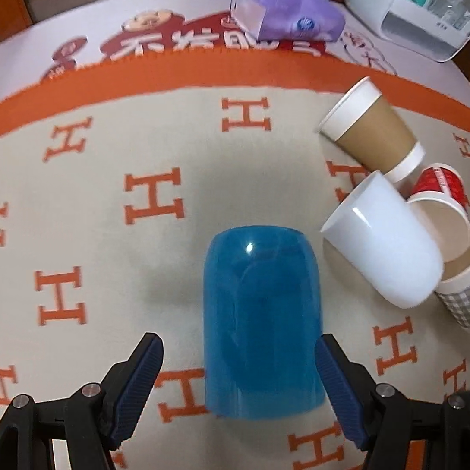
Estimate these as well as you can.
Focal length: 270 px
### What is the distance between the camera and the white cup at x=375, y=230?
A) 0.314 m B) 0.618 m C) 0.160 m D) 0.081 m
C

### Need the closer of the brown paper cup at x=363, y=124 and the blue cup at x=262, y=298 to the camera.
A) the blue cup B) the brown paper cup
A

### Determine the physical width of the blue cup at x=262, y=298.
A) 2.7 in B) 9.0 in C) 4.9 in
A

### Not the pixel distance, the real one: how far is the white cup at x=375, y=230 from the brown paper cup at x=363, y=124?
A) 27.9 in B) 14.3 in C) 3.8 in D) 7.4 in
C

